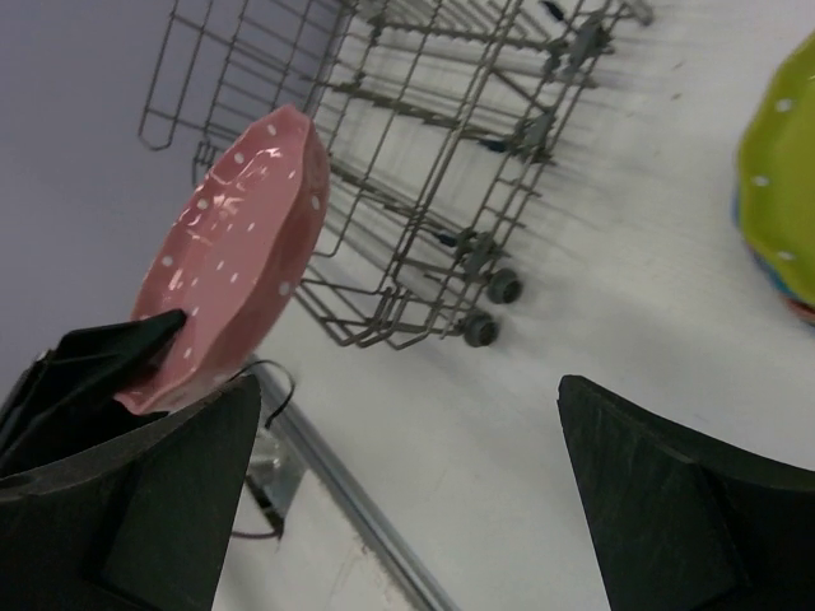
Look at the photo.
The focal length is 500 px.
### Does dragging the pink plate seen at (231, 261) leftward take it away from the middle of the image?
Yes

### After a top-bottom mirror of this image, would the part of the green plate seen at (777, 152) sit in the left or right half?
Right

